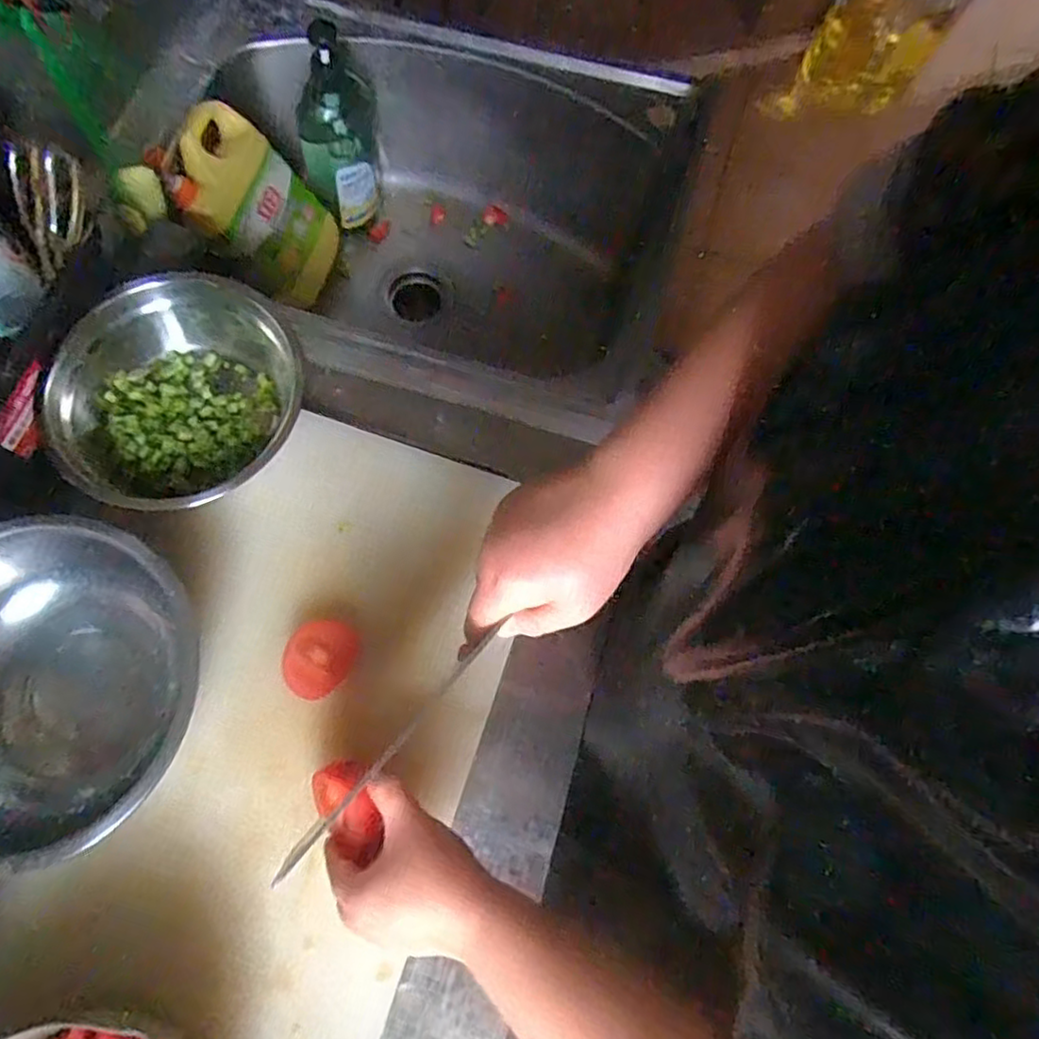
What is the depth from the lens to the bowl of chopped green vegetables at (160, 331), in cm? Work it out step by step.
Edges: (42, 392), (302, 392)
Actual size across the view ~ 22.0 cm
Size in the image = 302 - 42 = 260 px
Focal length ~ 650 px
Distance = focal length * actual size / size in the image = 650 * 22.0 / 260 = 55.0 cm
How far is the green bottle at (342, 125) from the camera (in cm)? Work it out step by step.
Edges: (333, 22), (342, 229)
Actual size across the view ~ 26.0 cm
Size in the image = sqrt((342 - 333)**2 + (229 - 22)**2) = 207 px
Distance = focal length * actual size / size in the image = 650 * 26.0 / 207 = 81.6 cm
